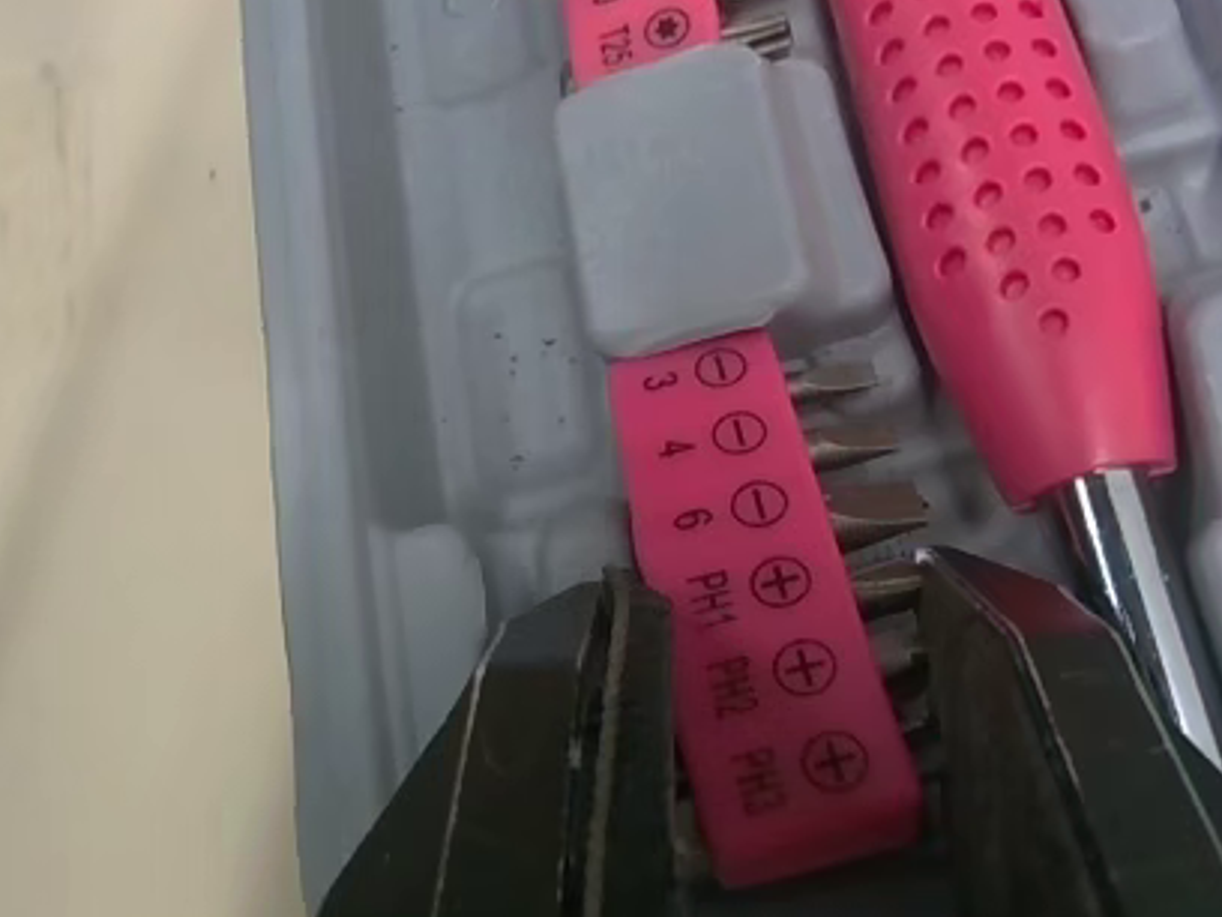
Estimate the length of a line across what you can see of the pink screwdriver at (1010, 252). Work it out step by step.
Physical size ≈ 2.1 cm
Edge pixels: (902, 283), (1135, 218)
Size in the image = √((1135 - 902)² + (283 - 218)²) = 242 px
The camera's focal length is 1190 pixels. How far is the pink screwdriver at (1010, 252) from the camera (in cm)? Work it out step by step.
Distance from the camera = focal length × physical size / size in the image = 1190 × 2.1 / 242 = 10.3 cm
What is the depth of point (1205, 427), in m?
0.10
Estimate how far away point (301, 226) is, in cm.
12.2
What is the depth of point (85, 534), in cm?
14.4
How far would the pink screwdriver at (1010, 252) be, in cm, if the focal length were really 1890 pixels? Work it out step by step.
Distance from the camera = focal length × physical size / size in the image = 1890 × 2.1 / 242 = 16.4 cm
